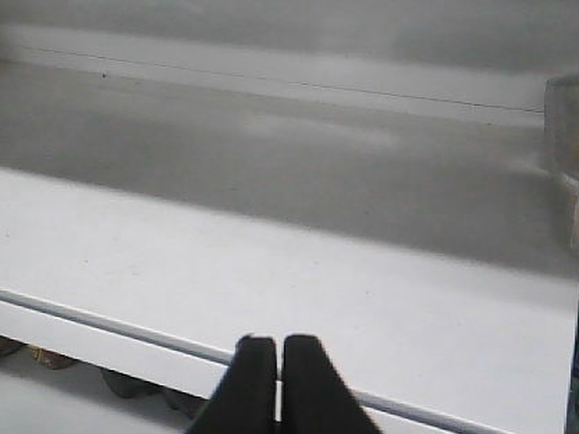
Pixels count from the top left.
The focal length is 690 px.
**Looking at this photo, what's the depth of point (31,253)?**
536 millimeters

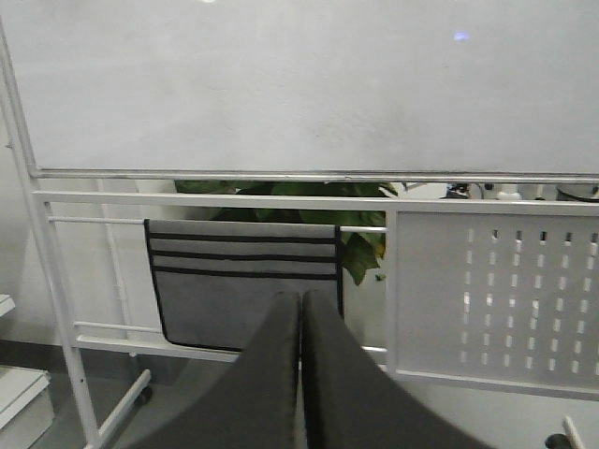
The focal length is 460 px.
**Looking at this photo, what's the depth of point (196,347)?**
1027 millimeters

